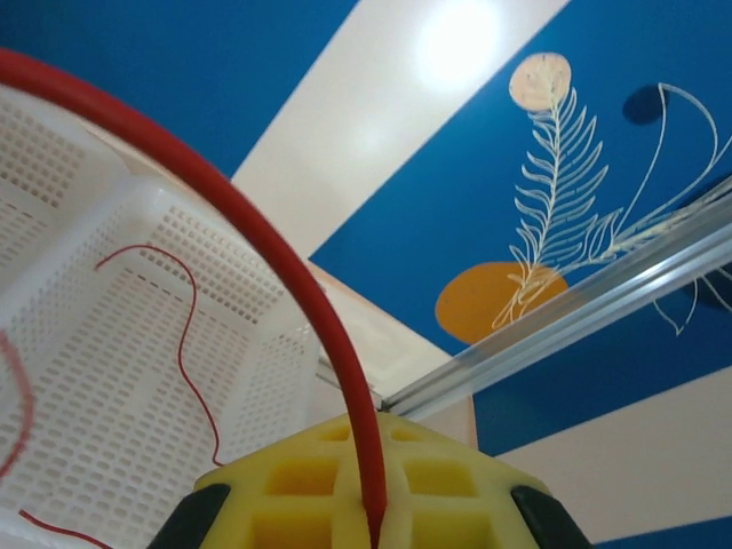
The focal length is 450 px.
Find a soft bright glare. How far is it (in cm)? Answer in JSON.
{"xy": [459, 37], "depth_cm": 36.8}
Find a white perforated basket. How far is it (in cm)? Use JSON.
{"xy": [120, 446], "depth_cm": 40.9}
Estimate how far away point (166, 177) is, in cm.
49.0
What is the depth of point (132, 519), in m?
0.384
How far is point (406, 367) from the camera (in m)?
0.661
